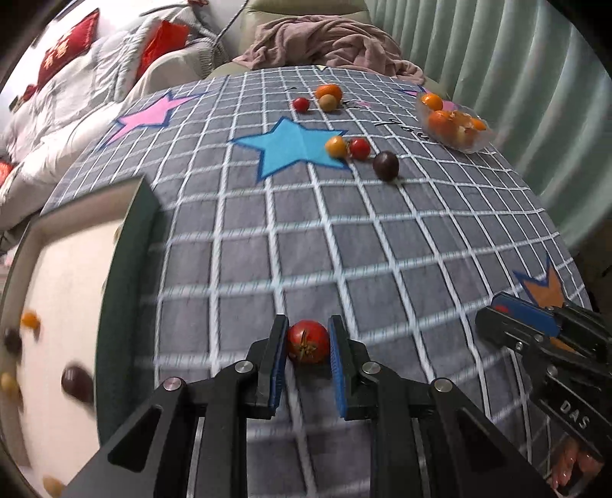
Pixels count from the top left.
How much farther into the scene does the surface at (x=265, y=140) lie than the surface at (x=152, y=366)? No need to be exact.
121 millimetres behind.
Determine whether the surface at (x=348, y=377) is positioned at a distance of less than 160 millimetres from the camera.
Yes.
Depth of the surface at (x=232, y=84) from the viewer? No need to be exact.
357 millimetres or so.
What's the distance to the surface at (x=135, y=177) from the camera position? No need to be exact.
Somewhere near 146 millimetres.
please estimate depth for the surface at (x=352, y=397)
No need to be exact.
Roughly 70 millimetres from the viewpoint.
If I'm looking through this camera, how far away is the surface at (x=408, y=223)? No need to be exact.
Roughly 174 millimetres.
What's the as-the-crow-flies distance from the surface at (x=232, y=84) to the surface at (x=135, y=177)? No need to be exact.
About 354 millimetres, straight-line.
